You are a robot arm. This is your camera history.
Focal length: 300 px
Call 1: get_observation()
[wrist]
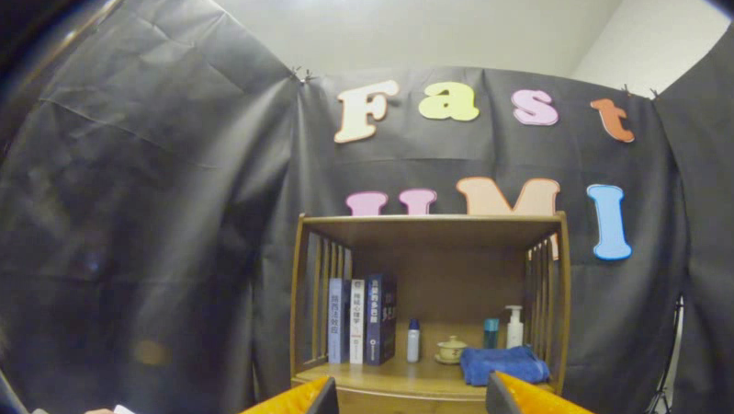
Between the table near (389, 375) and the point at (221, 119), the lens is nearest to the table near (389, 375).
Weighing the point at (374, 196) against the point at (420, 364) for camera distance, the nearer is the point at (420, 364).
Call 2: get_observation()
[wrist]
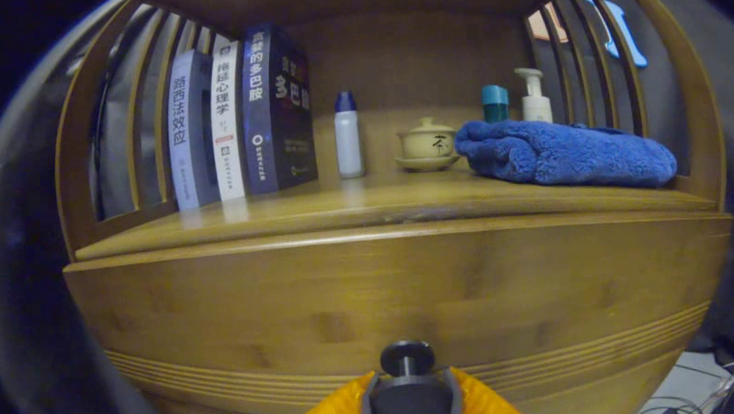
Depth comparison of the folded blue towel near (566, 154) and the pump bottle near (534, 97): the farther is the pump bottle.
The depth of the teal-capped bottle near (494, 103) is 36.6 cm.
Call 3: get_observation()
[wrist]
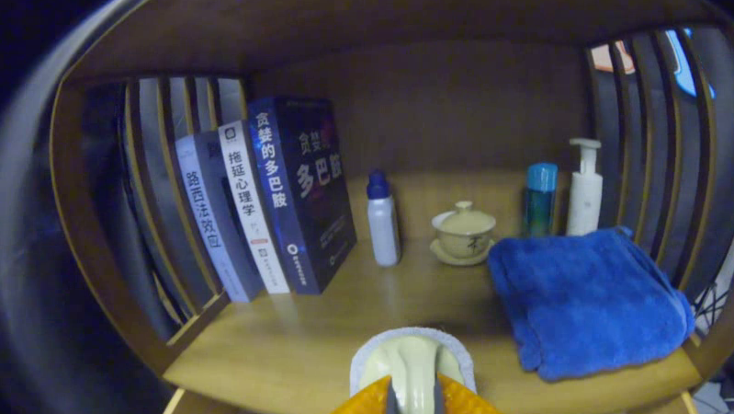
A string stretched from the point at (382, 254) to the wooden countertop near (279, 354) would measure 19.6 cm.
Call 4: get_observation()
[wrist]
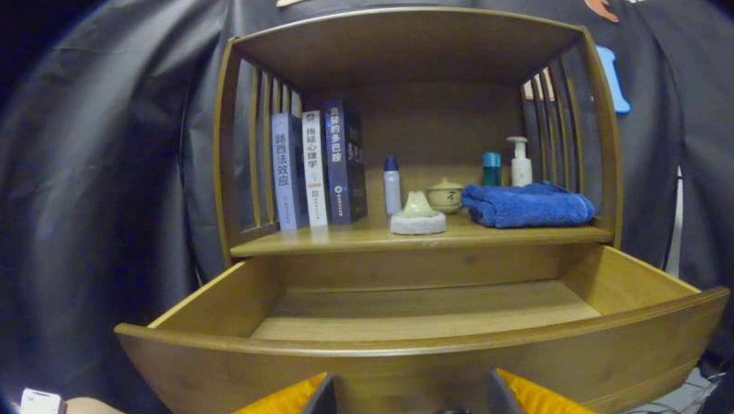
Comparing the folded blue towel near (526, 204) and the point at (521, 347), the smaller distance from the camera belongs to the point at (521, 347).
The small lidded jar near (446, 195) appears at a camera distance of 56.6 cm.
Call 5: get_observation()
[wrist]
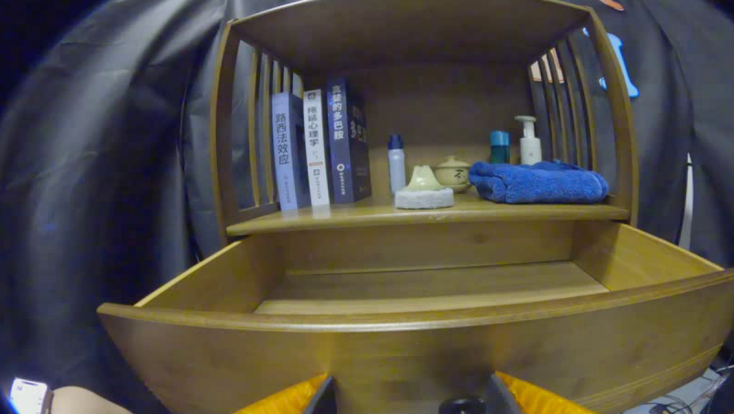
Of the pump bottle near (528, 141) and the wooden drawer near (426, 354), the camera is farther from the pump bottle.
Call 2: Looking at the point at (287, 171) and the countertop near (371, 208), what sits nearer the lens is the countertop near (371, 208).
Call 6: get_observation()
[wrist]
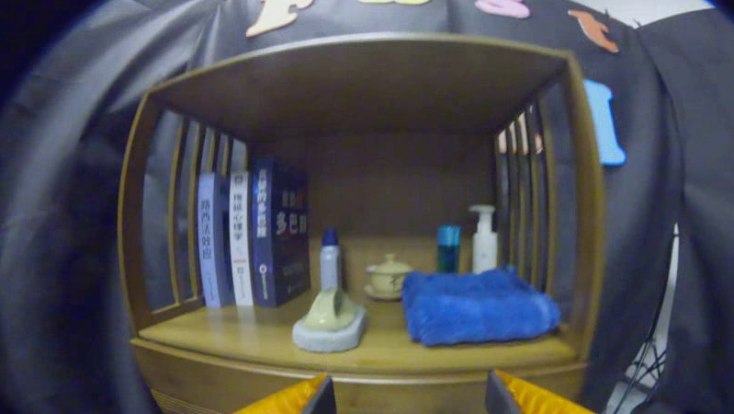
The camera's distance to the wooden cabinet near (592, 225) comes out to 22.5 cm.
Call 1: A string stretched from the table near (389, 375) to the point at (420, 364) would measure 13.1 cm.
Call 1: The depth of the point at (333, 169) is 113.1 cm.
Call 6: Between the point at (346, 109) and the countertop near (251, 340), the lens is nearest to the countertop near (251, 340).
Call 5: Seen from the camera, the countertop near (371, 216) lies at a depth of 33.6 cm.
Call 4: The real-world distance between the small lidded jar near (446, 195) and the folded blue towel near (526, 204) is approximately 21.4 cm.
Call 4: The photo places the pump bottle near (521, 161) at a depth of 56.8 cm.
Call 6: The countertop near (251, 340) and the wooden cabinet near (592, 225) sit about 38.8 cm from each other.
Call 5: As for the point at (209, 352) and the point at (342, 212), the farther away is the point at (342, 212).
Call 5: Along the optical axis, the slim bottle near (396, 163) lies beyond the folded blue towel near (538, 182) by 24.0 cm.
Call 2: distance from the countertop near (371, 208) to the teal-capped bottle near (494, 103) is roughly 33.2 cm
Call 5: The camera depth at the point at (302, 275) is 47.5 cm.
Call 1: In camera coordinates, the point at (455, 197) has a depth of 96.2 cm.
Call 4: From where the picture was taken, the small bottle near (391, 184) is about 59.6 cm away.
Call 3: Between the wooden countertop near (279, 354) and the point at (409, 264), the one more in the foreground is the wooden countertop near (279, 354).
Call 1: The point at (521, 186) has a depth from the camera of 92.2 cm.
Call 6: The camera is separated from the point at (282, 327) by 34.9 cm.
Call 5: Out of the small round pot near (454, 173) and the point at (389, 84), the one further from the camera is the point at (389, 84).
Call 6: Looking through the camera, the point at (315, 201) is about 62.7 cm away.
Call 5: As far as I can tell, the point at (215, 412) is 14.8 cm from the camera.
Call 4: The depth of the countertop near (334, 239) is 38.6 cm.
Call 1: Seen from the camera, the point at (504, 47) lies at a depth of 120.2 cm.
